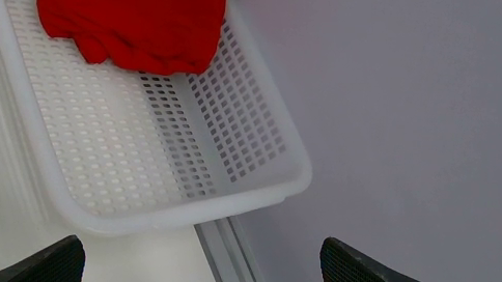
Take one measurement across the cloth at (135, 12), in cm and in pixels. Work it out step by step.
Physical size ≈ 19.4 cm
Edges: (38, 12), (224, 12)
Apparent size = 224 - 38 = 186 px
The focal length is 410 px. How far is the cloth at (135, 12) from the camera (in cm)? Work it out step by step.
Distance = focal length * physical size / apparent size = 410 * 19.4 / 186 = 42.8 cm
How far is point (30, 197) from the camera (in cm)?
35.0
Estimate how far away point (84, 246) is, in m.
0.356
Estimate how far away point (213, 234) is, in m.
0.436
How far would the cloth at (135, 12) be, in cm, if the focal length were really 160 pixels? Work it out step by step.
Distance = focal length * physical size / apparent size = 160 * 19.4 / 186 = 16.7 cm
